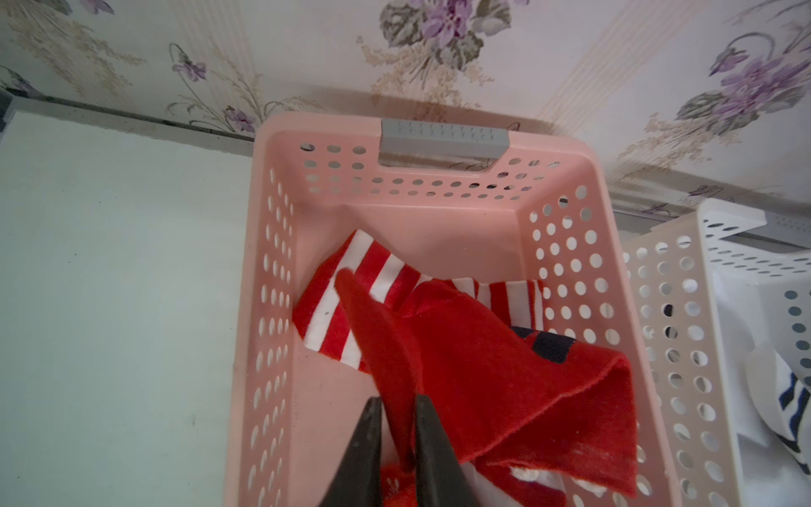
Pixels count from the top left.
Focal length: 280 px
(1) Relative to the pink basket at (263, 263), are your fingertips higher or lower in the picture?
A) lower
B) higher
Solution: A
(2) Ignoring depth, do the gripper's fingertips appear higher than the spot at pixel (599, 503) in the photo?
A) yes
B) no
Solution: A
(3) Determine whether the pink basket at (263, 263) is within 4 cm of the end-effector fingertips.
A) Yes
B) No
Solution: B
